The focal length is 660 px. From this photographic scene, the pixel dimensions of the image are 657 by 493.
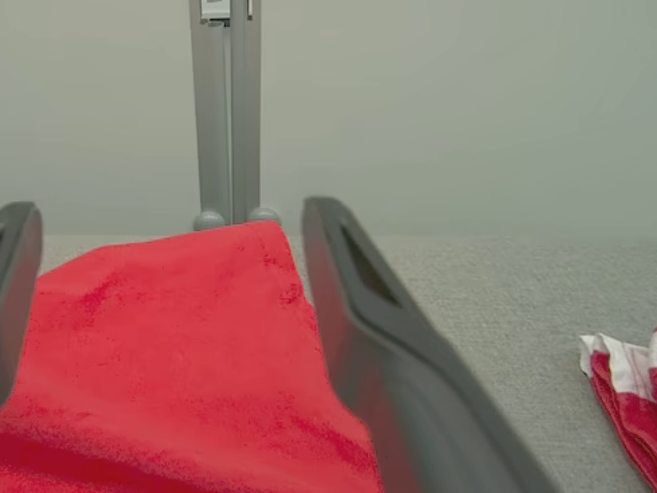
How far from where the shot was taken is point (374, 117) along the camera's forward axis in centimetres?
76.8

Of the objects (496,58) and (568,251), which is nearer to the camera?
(568,251)

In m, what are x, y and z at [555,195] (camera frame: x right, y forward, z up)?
(0.247, 0.837, 0.061)

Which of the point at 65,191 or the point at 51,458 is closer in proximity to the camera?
the point at 51,458

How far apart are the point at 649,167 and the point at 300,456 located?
2.174ft

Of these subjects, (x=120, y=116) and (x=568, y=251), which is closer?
(x=568, y=251)

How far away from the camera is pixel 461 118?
0.780m

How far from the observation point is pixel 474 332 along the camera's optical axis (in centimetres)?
40.7

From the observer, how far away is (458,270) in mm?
475

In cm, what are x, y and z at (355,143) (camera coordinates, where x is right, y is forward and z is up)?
(2.9, 78.1, 11.7)

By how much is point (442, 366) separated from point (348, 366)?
0.042 feet

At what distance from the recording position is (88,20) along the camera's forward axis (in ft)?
2.194

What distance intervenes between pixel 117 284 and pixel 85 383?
0.261ft

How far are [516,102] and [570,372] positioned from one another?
456 millimetres

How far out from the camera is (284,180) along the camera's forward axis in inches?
31.36

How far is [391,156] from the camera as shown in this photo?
794 mm

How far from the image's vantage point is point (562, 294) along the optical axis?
459 millimetres
